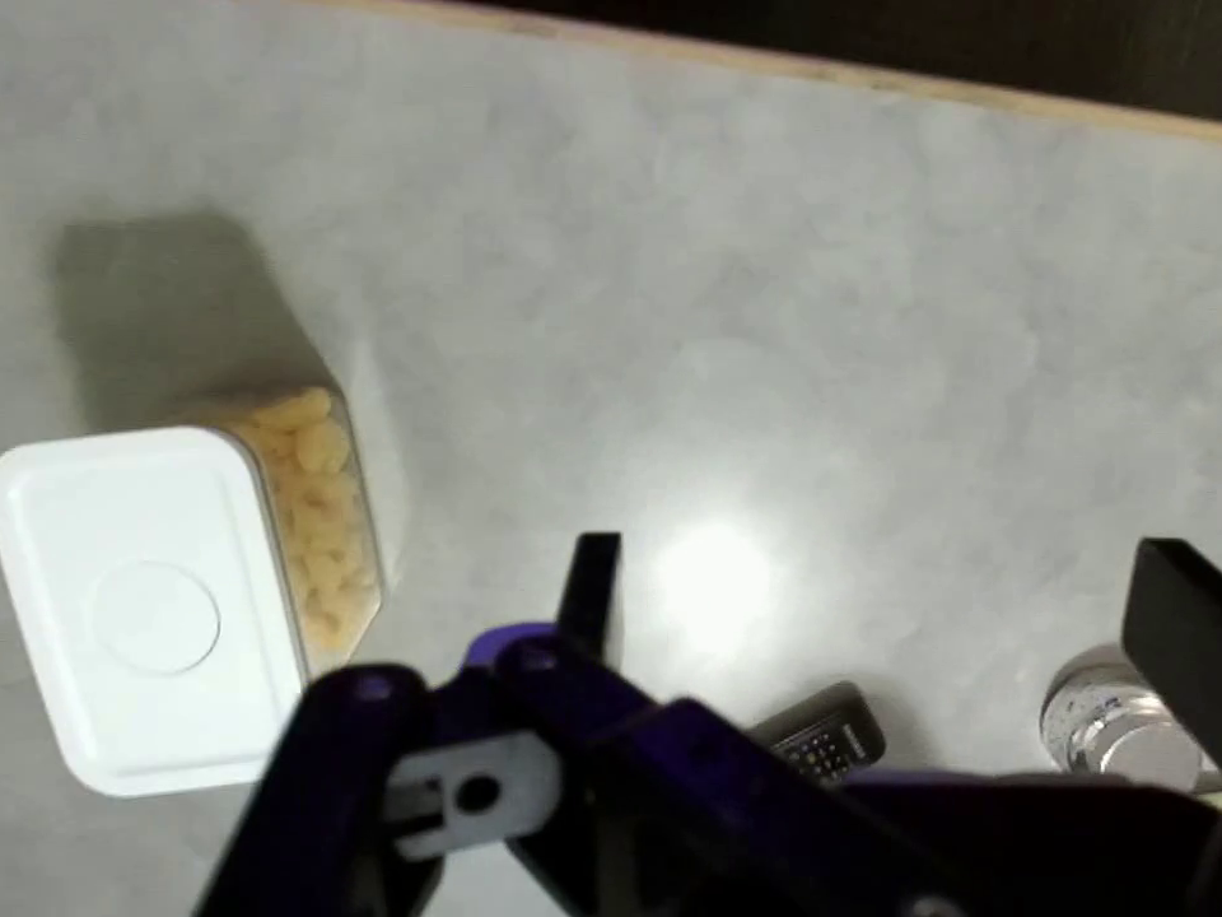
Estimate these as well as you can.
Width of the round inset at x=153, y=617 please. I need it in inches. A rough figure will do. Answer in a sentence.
The real width of the round inset at x=153, y=617 is roughly 2 in.
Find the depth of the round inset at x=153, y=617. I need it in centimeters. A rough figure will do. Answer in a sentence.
From the viewpoint of this photo, the round inset at x=153, y=617 is 39 cm away.
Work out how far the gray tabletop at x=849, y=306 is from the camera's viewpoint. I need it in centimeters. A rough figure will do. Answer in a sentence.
The distance between the lens and the gray tabletop at x=849, y=306 is 53 cm.
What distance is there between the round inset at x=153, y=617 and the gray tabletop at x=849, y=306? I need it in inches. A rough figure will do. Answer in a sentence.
distance from the round inset at x=153, y=617 to the gray tabletop at x=849, y=306 is roughly 15 in
